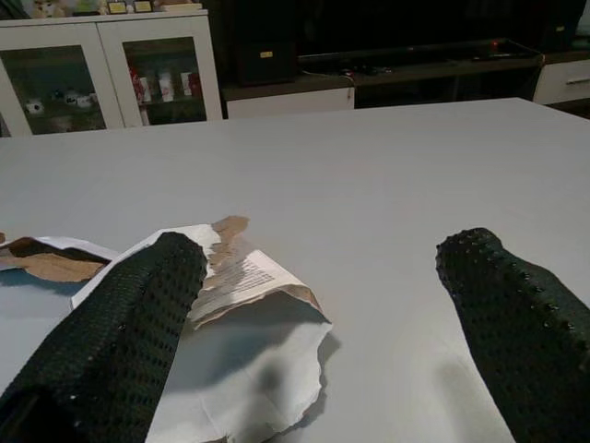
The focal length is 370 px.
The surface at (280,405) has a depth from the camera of 0.182 metres.
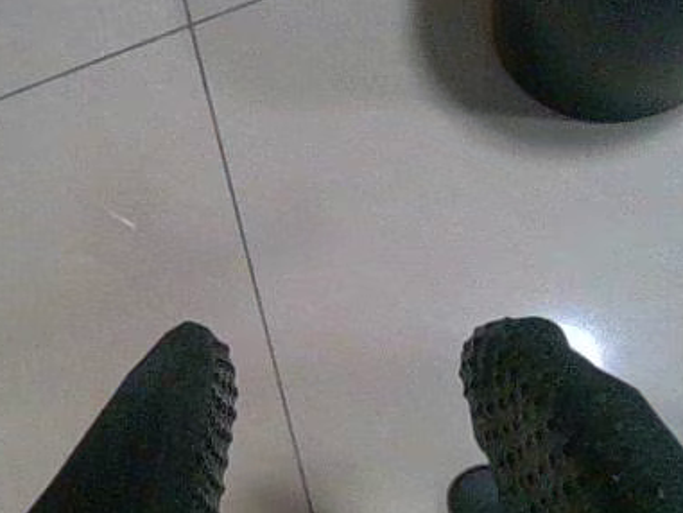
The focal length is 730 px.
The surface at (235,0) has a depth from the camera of 0.733 metres.
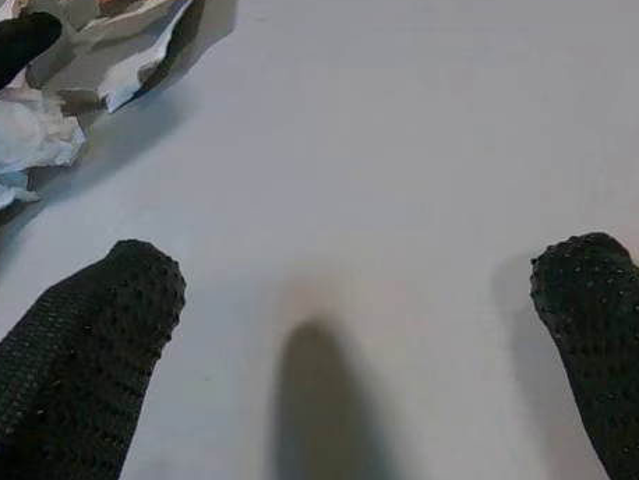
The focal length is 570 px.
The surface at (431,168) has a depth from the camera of 0.144 metres.
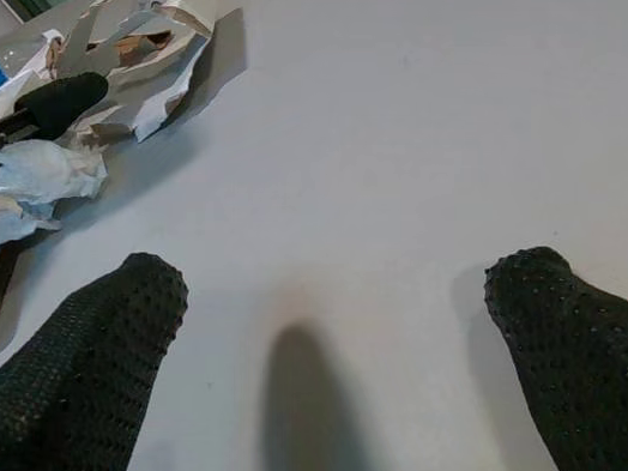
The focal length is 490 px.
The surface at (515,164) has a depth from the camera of 0.134 metres.
